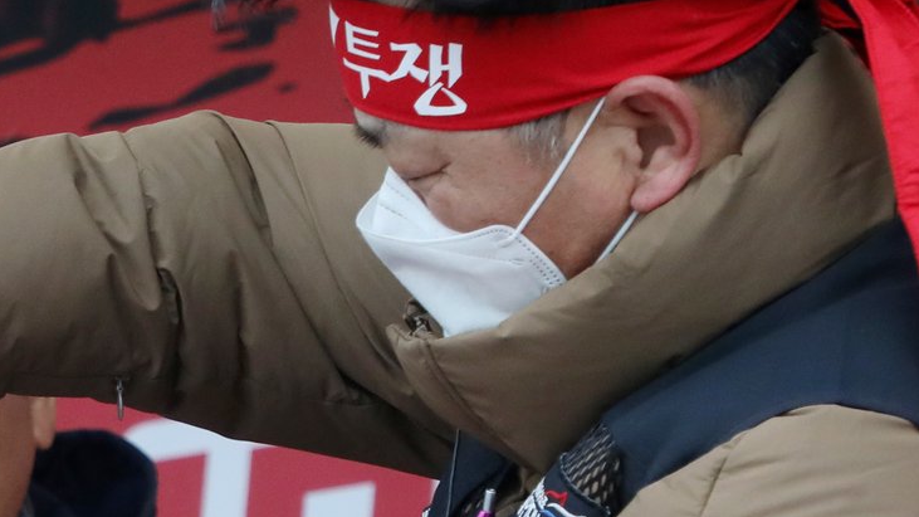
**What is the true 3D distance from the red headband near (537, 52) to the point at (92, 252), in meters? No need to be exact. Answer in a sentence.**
My estimate is 0.3 metres.

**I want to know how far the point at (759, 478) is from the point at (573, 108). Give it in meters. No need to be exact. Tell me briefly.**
Best guess: 0.2 metres.

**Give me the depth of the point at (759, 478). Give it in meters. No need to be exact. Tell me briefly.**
Estimated at 1.5 metres.

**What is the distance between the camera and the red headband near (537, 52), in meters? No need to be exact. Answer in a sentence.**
The camera is 1.5 metres from the red headband near (537, 52).

